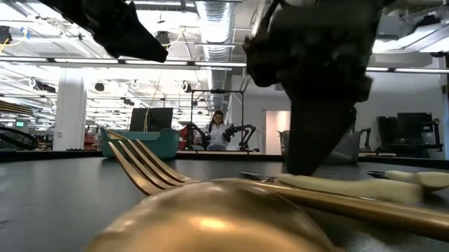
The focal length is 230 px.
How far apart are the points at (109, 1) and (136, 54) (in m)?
0.117
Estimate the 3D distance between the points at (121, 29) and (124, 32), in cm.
1.0
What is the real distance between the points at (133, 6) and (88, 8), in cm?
6.9
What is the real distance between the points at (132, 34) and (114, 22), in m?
0.031
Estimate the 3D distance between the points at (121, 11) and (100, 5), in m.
0.050
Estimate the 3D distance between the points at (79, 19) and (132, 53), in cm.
7.9
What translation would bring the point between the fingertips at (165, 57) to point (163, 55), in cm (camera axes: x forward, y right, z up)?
-2.0, 0.2, -0.3
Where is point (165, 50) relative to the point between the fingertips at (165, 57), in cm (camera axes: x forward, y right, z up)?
-1.9, 0.5, 0.5
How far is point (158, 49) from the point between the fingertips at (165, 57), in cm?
2.5
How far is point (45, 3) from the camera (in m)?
0.302
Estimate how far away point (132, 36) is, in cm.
31.7
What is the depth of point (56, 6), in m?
0.290
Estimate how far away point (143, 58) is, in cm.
36.7
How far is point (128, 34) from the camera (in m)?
0.315
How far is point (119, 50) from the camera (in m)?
0.357
